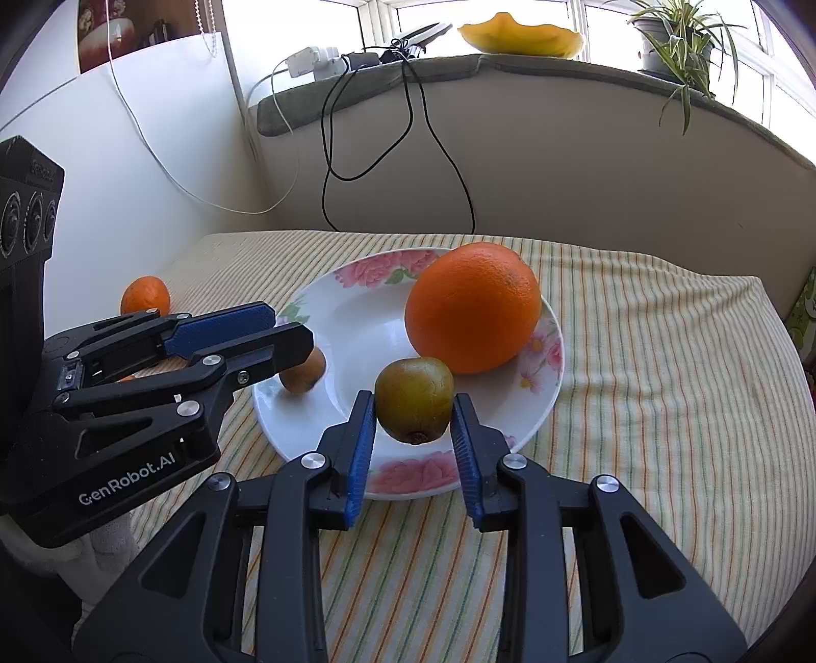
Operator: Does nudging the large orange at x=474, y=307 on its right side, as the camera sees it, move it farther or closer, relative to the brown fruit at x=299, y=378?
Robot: closer
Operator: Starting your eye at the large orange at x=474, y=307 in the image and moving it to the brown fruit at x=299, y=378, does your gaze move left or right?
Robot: left
